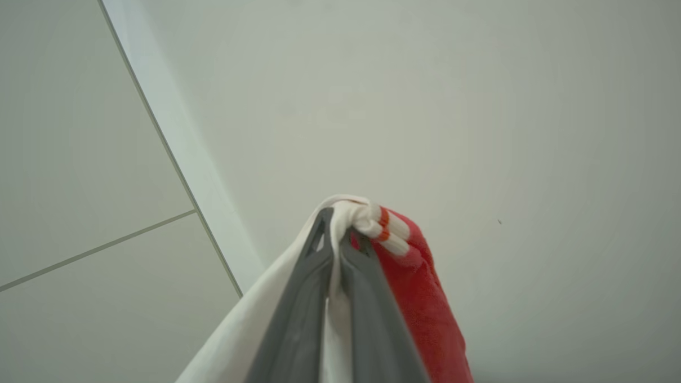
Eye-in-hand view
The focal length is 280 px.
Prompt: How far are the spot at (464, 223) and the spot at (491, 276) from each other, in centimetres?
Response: They're about 11.1 cm apart.

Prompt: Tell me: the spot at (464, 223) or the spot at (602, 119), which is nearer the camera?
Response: The spot at (602, 119) is closer to the camera.

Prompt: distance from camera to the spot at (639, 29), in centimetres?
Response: Depth: 28.9 cm.

